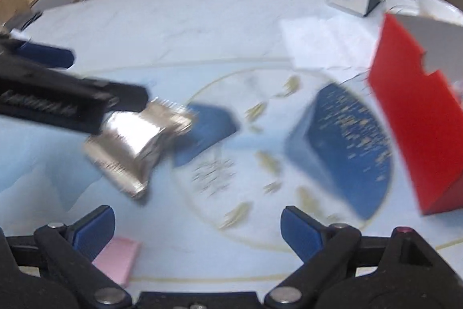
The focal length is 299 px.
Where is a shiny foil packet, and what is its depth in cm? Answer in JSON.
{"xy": [137, 147], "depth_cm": 27.2}
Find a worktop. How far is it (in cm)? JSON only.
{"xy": [165, 27], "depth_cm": 48.7}
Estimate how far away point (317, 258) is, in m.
0.072
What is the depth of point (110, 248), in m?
0.245
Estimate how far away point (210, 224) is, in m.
0.254
